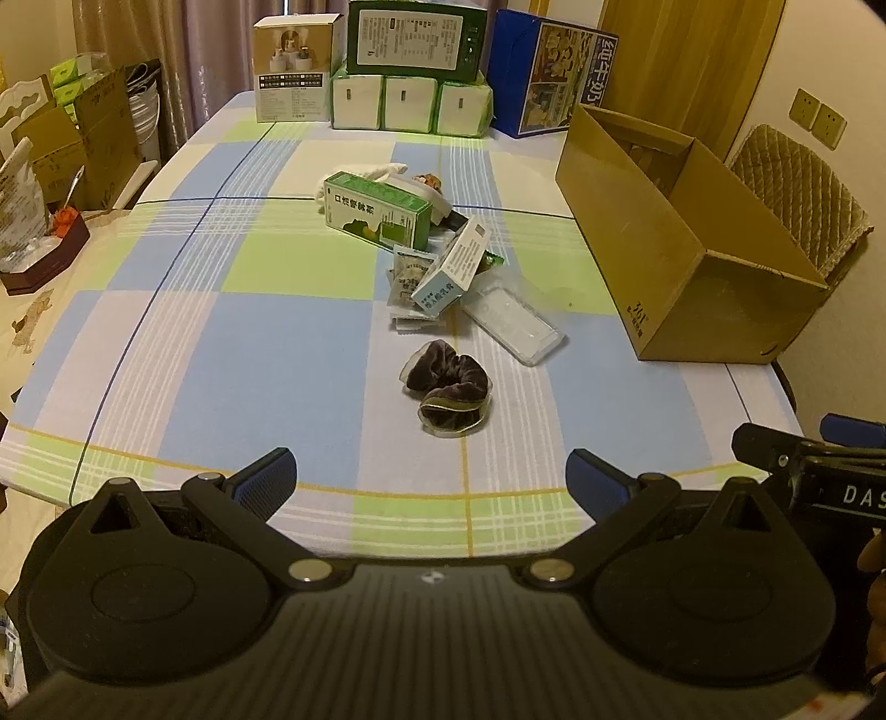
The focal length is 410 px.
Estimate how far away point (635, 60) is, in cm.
66.1
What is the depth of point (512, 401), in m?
0.31
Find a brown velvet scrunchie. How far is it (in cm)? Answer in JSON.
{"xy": [453, 386], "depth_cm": 27.0}
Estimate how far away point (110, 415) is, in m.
0.25
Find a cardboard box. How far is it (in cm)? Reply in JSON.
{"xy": [706, 276], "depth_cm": 26.8}
